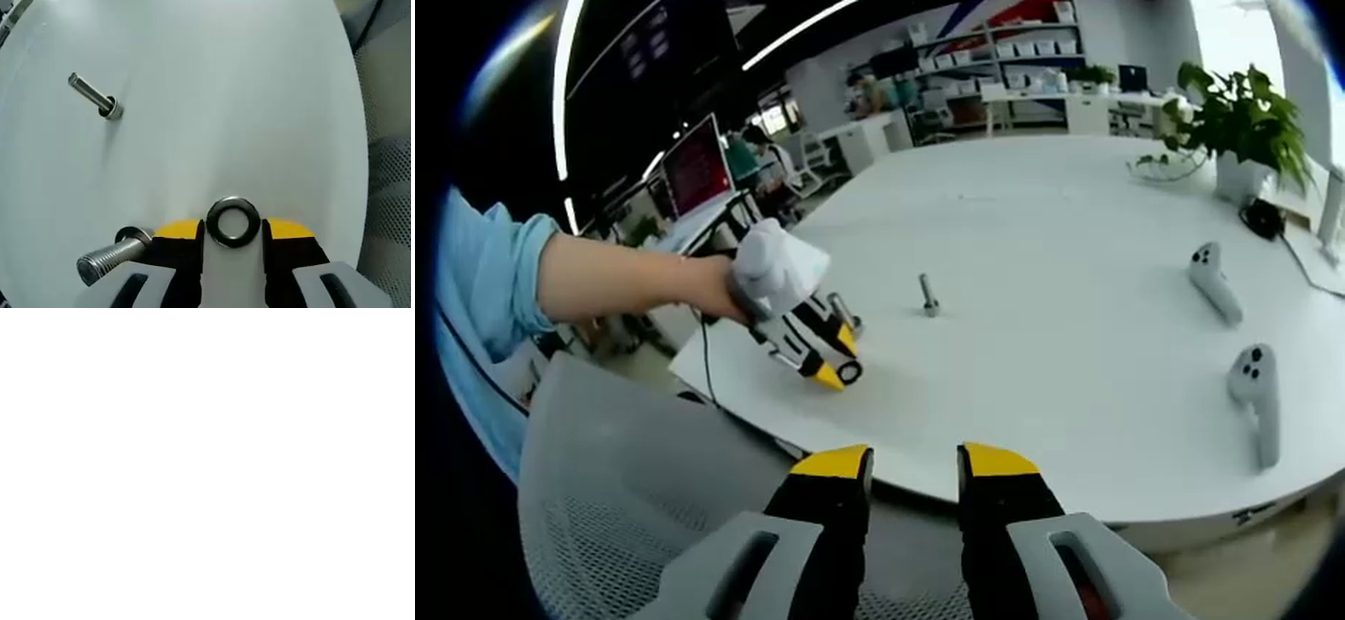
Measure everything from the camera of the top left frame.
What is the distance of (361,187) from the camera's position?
4.63 inches

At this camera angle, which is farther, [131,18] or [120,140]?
[131,18]

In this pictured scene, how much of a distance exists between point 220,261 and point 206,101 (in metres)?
0.124

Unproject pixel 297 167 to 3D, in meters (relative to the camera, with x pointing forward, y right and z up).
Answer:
(0.130, 0.067, -0.011)

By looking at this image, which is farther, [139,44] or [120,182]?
[139,44]

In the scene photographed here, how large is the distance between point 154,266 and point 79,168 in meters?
0.139

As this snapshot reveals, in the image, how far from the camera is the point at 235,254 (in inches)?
4.98

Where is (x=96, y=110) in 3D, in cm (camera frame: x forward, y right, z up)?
(16.6, -11.0, 3.9)

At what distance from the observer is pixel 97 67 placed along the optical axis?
0.582 ft

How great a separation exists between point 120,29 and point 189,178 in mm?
197

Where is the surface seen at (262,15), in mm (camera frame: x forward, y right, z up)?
(159, 57, 146)

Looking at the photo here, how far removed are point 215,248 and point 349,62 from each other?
207mm

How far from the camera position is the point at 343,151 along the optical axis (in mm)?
126

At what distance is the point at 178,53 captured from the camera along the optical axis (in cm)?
16.2

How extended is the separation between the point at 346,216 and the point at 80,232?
23.5 cm

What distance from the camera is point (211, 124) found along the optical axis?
0.476 feet

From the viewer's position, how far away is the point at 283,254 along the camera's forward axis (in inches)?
2.62

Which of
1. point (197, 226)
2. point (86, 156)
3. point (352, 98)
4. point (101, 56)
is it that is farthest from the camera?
point (101, 56)

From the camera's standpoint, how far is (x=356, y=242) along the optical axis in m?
0.110

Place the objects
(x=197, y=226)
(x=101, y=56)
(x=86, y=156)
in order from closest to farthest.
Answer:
(x=197, y=226)
(x=86, y=156)
(x=101, y=56)

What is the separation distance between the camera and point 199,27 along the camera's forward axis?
0.543 feet

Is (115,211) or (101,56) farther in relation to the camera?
(101,56)

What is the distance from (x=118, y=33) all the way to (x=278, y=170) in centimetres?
23.0
